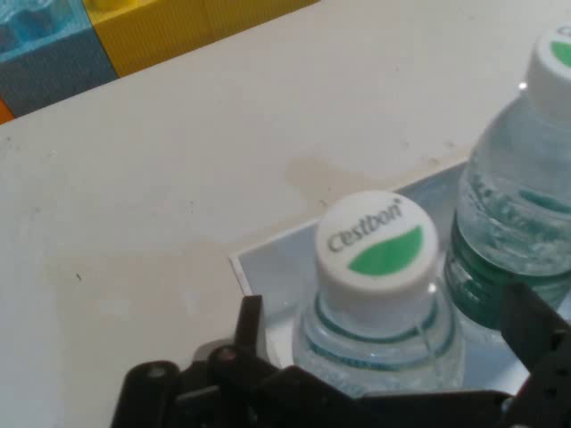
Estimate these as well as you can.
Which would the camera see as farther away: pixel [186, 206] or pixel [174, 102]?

pixel [174, 102]

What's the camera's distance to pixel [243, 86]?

about 461 millimetres

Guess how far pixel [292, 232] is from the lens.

about 284 millimetres

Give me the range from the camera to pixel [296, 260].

about 299 millimetres

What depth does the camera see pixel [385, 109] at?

about 426 millimetres

